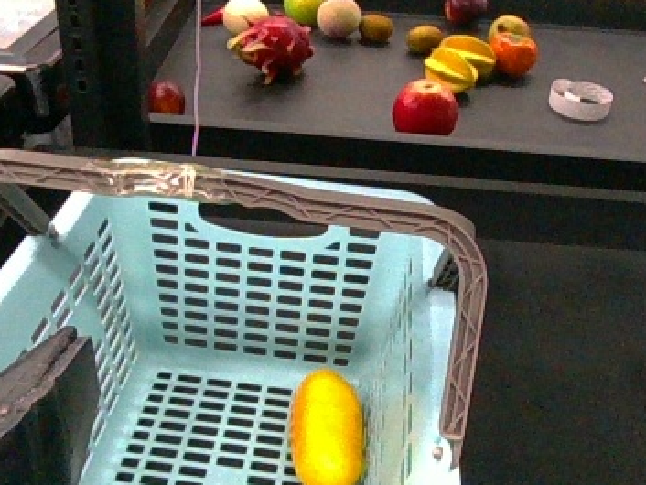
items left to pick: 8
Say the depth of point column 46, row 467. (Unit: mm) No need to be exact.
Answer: 88
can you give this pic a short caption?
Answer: A light blue basket sits in front of a dark shelf of colorful fruit.
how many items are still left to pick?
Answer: There are 8 items left to pick.
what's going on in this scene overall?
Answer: A light blue plastic basket with a brown handle is in the foreground, holding a single yellow-orange fruit. Behind it is a dark shelf with an assortment of fruit, including a pink dragon fruit and yellow star fruit, plus a roll of tape.
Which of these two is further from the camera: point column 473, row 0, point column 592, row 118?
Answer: point column 473, row 0
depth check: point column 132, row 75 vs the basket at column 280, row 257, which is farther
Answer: point column 132, row 75
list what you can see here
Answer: I can see a light blue plastic basket with a yellow-orange fruit in it, a dark shelf with a dragon fruit, star fruit, a red apple and other round fruits, and a roll of tape.
